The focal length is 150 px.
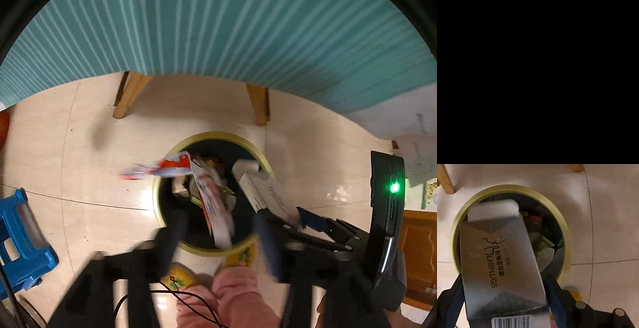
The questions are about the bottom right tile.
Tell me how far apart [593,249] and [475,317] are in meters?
0.461

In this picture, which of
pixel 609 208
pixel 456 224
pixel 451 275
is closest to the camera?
pixel 456 224

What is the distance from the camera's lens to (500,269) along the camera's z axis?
0.358 ft

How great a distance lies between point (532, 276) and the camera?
110 millimetres

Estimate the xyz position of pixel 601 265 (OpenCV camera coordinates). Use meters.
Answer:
(0.231, 0.070, 0.482)

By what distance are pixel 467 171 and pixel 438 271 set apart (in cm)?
47.8

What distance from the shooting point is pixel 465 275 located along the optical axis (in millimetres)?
101

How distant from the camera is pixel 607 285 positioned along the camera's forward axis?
487 mm

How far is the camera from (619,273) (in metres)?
0.478

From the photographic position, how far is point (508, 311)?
0.093 metres

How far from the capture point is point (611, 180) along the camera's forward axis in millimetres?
442

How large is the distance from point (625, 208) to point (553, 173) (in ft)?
0.957

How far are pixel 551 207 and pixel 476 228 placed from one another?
159mm

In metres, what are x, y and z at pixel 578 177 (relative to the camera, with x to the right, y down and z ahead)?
(0.151, -0.233, 0.454)

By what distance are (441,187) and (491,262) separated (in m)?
0.627

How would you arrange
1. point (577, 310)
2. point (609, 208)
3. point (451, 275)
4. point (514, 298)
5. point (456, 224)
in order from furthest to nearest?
point (451, 275), point (609, 208), point (456, 224), point (514, 298), point (577, 310)

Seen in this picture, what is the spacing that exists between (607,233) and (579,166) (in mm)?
242

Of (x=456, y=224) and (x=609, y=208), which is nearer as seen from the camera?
(x=456, y=224)

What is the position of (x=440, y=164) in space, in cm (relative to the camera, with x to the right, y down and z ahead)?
(-22.7, -20.3, 25.0)

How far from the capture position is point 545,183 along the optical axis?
46.8 centimetres

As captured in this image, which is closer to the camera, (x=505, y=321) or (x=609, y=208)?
(x=505, y=321)

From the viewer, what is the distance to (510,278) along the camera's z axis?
0.106m

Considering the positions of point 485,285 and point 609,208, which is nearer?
point 485,285
